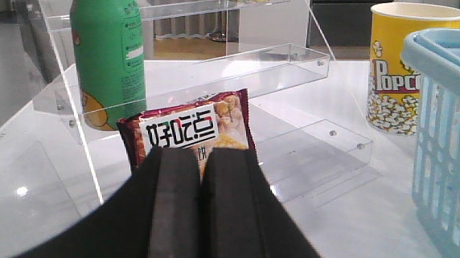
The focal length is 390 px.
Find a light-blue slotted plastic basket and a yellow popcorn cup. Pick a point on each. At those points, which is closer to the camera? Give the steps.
Light-blue slotted plastic basket: at (430, 50), depth ~ 33.7 cm
Yellow popcorn cup: at (394, 83), depth ~ 55.7 cm
Depths: 33.7 < 55.7
Answer: light-blue slotted plastic basket
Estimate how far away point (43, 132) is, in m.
0.602
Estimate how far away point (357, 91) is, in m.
0.751
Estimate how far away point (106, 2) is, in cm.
34.3
